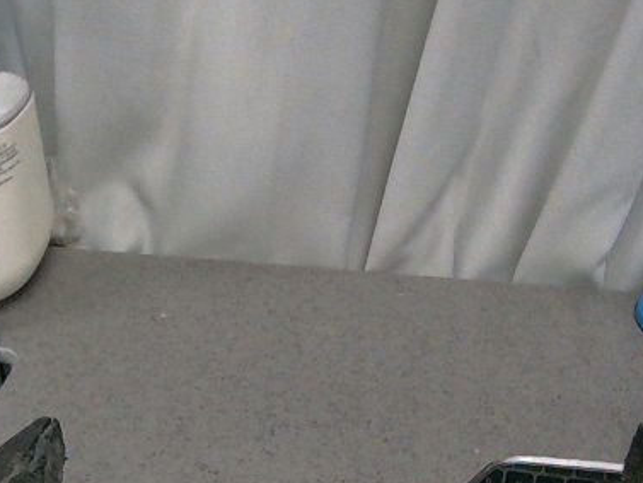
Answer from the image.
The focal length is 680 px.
<question>Find the white curtain. Give the pixel, then the depth in meters.</question>
<answer>(413,87), 0.638 meters</answer>
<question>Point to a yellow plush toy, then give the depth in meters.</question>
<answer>can't see any yellow plush toy</answer>
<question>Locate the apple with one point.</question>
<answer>not in the image</answer>
<question>What's the camera depth reading for pixel (473,429) in meters?</question>
<answer>0.523</answer>
